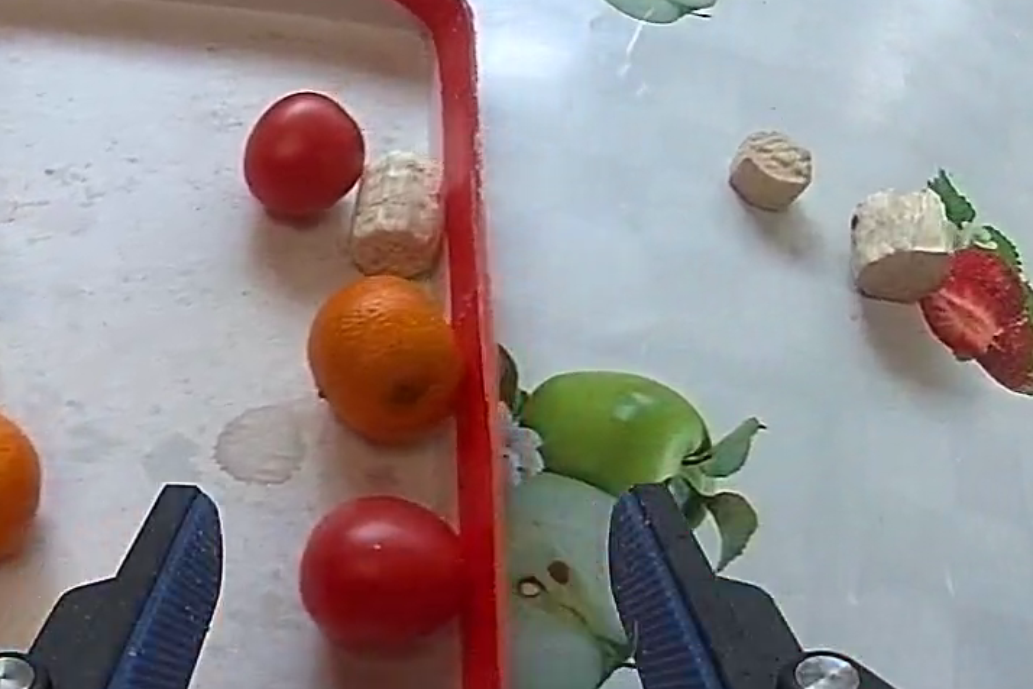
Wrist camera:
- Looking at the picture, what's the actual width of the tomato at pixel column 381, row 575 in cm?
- 3.1 cm.
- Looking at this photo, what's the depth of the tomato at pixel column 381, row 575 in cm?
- 16.0 cm.
